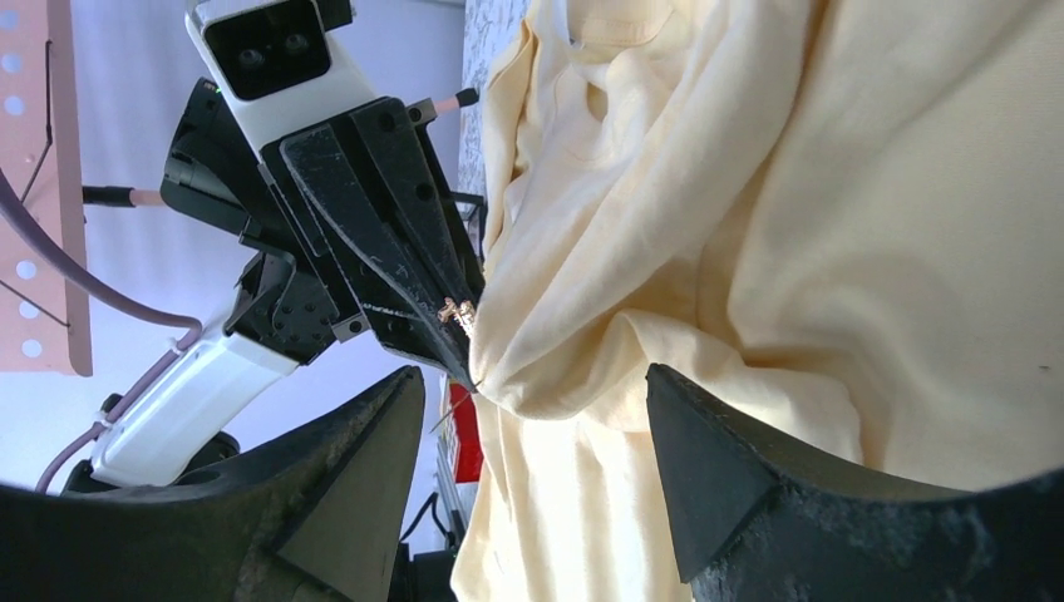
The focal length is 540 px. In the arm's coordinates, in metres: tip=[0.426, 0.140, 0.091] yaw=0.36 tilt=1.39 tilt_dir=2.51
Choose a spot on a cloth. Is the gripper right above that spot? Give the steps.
Cloth: pixel (685, 238)
Where the gripper would land: (723, 370)
Offset right in the picture ≈ 0.003 m
Offset up in the picture ≈ 0.039 m
Picture right, in the arm's axes = (cos(yaw), sin(yaw)) = (cos(0.36), sin(0.36)) = (0.936, 0.352)
Picture up, in the arm's axes = (-sin(yaw), cos(yaw)) = (-0.352, 0.936)
Move = offset right × picture right + offset up × picture up = 0.003 × (0.936, 0.352) + 0.039 × (-0.352, 0.936) = (-0.011, 0.038) m
Goal = tip + move = (0.426, 0.140) + (-0.011, 0.038) = (0.415, 0.178) m
Length of the move = √((-0.011)² + 0.038²) = 0.040 m
Lined up (within 0.02 m)? 0.040 ≥ 0.02, so no
